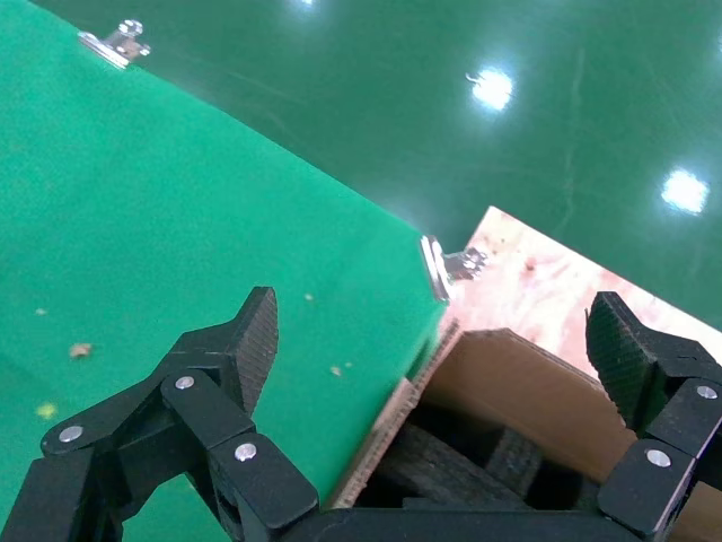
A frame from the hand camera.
Estimate the camera's range to the point at (648, 123).
(A) 26.6 cm
(B) 55.6 cm
(C) 12.7 cm
(D) 116.1 cm
(B)
What's the distance to the point at (120, 328) from the camera position?
(A) 47.8 cm
(B) 95.4 cm
(C) 24.0 cm
(A)
How far off is the point at (120, 328) from the point at (648, 123)?
(A) 61.4 cm
(B) 101.2 cm
(C) 166.8 cm
(A)
Does the point at (651, 245) fall at a range of less than 90 cm from the camera?
(A) Yes
(B) No
(A)
Roughly how far is the point at (651, 245) from the point at (147, 253) in the actual scene?
(A) 11.2 cm
(B) 52.3 cm
(C) 24.3 cm
(D) 5.2 cm
(B)
What's the distance from my viewpoint to the point at (147, 253)?
(A) 50.4 cm
(B) 27.8 cm
(C) 91.2 cm
(A)
How far into the scene is the point at (502, 234), counting from the camera?
(A) 28.5 cm
(B) 50.8 cm
(B)
If I'm looking through this camera, how far away is the point at (21, 341)?
(A) 31.5 cm
(B) 47.4 cm
(B)
